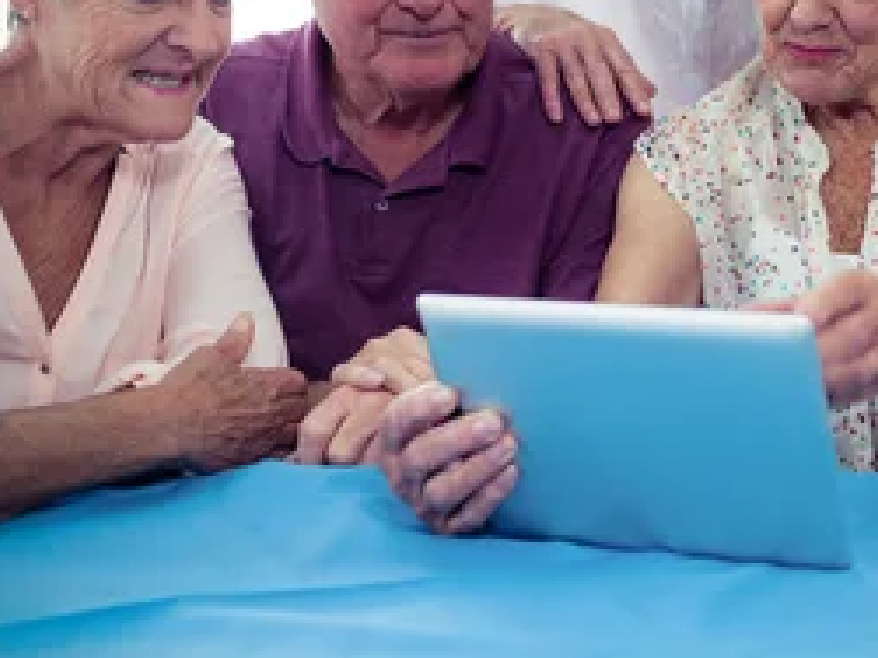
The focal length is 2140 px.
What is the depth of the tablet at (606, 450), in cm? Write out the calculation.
Opposite edges: (432, 368), (825, 393)
Real size: about 26.1 cm
Size in the image = sqrt((825 - 432)^2 + (393 - 368)^2) = 394 px
Depth = focal length * real size / size in the image = 2140 * 26.1 / 394 = 141.8 cm
